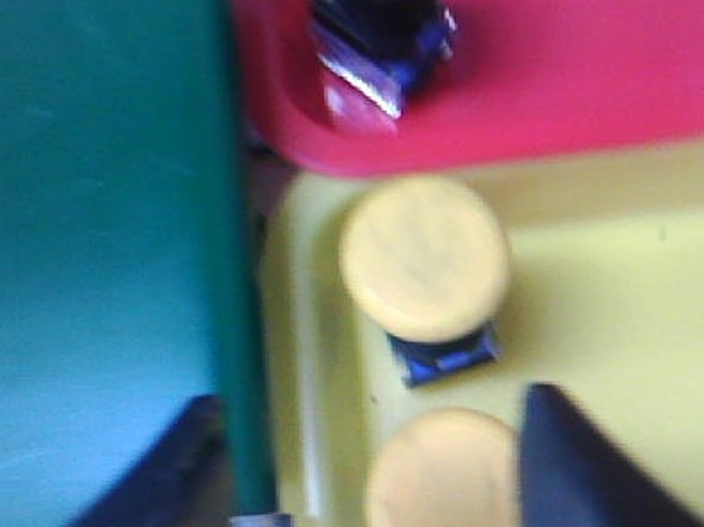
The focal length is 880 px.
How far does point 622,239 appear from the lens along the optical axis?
0.270 meters

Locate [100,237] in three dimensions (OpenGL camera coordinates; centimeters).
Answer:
(-6.0, 0.6, -21.1)

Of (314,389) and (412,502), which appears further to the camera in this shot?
(314,389)

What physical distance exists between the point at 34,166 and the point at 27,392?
55 mm

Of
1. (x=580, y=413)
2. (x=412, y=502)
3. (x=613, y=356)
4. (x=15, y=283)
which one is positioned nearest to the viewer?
(x=580, y=413)

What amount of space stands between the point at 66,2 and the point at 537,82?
0.147 metres

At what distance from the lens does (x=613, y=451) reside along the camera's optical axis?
9.5 cm

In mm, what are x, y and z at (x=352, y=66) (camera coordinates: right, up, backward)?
(0, 62, -273)

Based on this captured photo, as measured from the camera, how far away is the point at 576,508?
0.297ft

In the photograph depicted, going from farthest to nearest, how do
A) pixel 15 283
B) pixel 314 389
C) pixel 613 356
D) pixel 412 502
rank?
pixel 613 356, pixel 314 389, pixel 15 283, pixel 412 502

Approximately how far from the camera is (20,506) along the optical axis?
0.644 feet

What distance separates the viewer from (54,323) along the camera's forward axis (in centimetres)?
20.6

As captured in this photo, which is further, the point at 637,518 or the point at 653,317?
the point at 653,317

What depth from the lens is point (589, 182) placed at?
256 mm

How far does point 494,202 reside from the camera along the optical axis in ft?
0.855

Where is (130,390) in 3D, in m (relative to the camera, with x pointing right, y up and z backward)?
(-0.050, -0.029, -0.201)

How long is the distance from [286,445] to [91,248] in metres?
0.072

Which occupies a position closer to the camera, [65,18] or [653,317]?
[65,18]

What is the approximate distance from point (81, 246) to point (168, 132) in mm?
35

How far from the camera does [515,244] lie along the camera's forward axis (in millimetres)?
272

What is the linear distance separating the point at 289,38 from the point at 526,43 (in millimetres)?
80

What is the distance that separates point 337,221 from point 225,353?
6.7 cm

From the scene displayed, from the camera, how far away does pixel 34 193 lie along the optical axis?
215mm
